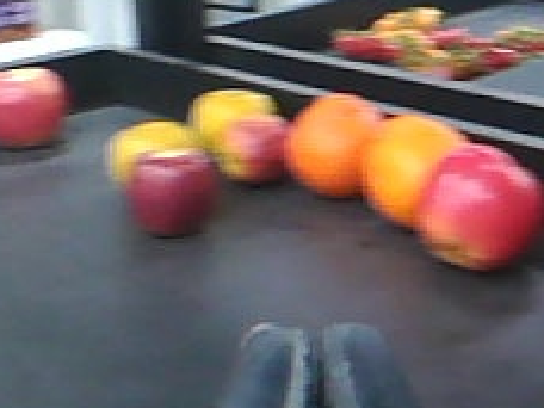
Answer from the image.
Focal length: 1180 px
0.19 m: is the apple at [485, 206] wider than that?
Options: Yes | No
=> No
